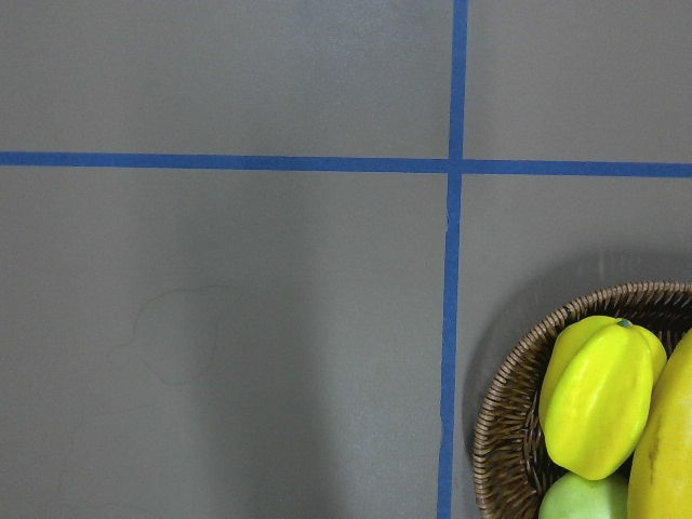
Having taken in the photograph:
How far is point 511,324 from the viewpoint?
0.359m

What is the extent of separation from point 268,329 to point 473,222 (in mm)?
167

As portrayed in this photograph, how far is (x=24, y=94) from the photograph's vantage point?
362mm

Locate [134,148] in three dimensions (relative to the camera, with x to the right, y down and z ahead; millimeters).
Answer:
(-154, -79, 362)

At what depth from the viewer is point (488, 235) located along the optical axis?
35.8 centimetres

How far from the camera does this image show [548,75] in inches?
13.90

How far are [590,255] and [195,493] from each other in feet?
1.106

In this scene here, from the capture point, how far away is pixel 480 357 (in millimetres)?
360

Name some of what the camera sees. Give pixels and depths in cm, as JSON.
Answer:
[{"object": "yellow ribbed fruit", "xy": [601, 396], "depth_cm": 28.7}, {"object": "basket", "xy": [501, 433], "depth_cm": 33.1}]

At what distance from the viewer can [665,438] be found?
0.870 ft

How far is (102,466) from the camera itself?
370 millimetres

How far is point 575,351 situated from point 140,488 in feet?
1.052

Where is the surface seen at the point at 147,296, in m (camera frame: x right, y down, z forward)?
(-0.145, 0.029, 0.365)

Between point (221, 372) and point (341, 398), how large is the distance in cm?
9.0

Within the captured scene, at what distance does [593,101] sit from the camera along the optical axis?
35.3 cm
